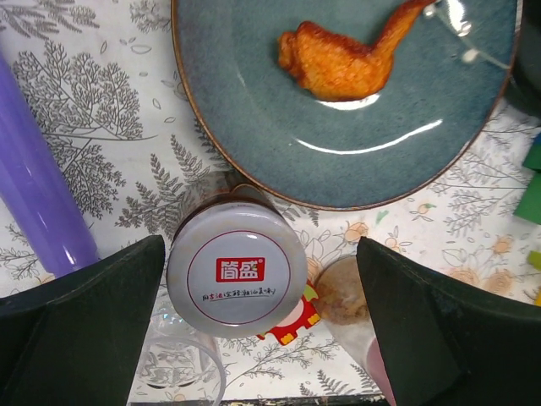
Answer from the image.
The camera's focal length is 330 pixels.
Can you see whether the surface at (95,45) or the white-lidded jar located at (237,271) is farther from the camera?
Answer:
surface at (95,45)
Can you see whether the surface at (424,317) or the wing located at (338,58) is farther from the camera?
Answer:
wing located at (338,58)
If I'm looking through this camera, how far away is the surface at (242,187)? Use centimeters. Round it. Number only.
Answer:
20
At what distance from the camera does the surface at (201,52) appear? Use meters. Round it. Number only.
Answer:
0.18
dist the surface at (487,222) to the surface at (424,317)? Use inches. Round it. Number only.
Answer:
9
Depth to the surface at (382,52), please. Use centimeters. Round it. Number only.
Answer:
20
